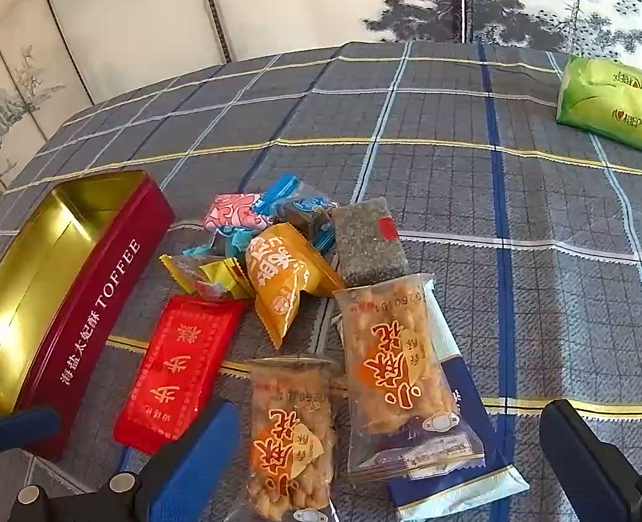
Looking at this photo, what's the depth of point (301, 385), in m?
about 0.180 metres
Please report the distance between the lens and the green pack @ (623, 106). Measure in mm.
about 244 millimetres
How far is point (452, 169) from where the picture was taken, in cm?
about 28.0 centimetres
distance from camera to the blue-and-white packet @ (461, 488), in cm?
about 13.2 centimetres
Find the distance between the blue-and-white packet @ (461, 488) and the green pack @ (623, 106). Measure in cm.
about 34.0 centimetres
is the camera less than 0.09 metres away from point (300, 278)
no
